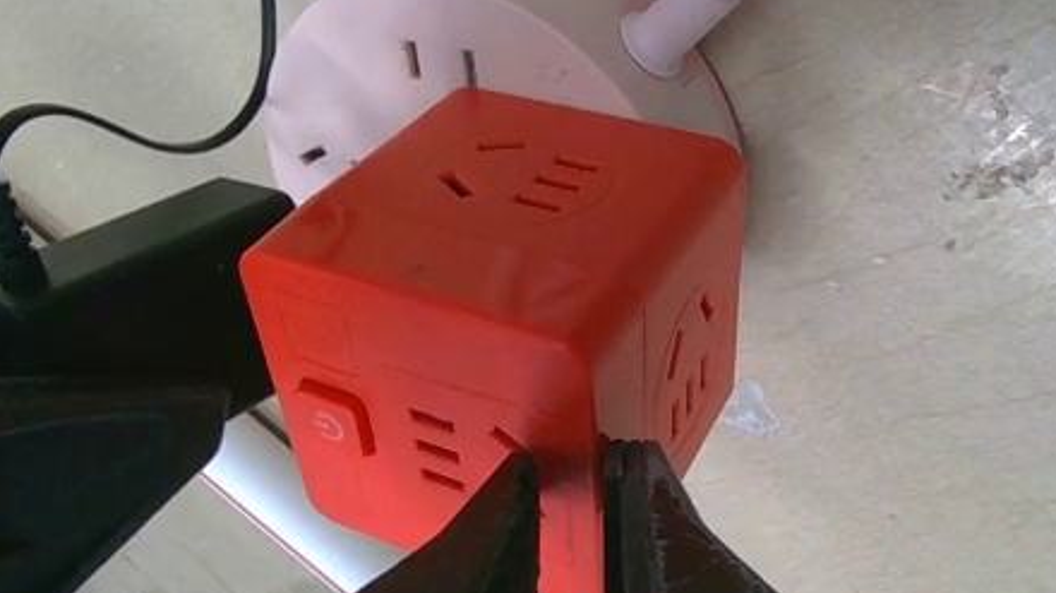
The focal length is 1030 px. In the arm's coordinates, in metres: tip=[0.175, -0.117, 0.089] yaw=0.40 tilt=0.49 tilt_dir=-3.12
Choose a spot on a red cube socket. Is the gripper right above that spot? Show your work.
Red cube socket: at (498, 284)
Going straight down, the gripper lands at: (651, 374)
Offset right in the picture ~ -0.015 m
Offset up in the picture ~ 0.025 m
Picture right, in the arm's axes = (cos(yaw), sin(yaw)) = (cos(0.40), sin(0.40)) = (0.921, 0.389)
Picture up, in the arm's axes = (-sin(yaw), cos(yaw)) = (-0.389, 0.921)
Move = offset right * picture right + offset up * picture up = -0.015 * (0.921, 0.389) + 0.025 * (-0.389, 0.921) = (-0.024, 0.017) m
Target = tip + move = (0.175, -0.117) + (-0.024, 0.017) = (0.151, -0.100) m
Length of the move = sqrt((-0.024)**2 + 0.017**2) = 0.029 m
Lined up (within 0.02 m)? 0.029 >= 0.02, so no
